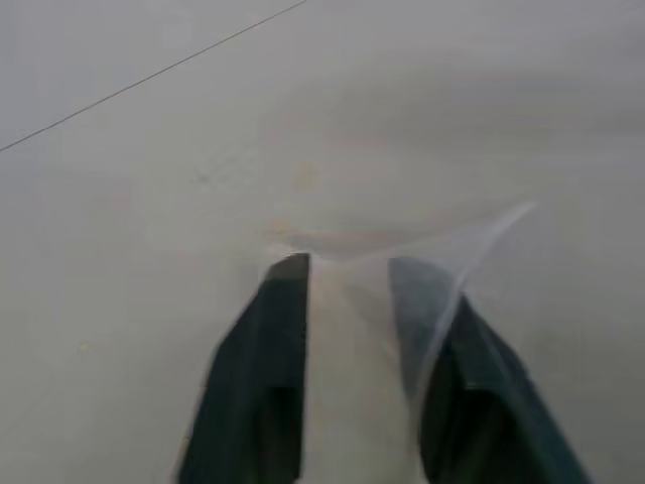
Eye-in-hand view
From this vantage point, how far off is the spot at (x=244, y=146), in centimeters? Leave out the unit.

17.2

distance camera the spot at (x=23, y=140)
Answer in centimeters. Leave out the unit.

19.4

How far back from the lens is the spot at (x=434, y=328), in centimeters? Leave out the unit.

7.0

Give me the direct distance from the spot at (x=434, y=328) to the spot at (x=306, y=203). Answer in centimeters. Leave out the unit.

8.7

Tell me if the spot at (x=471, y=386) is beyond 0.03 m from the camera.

Yes

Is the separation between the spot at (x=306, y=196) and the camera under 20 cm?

Yes

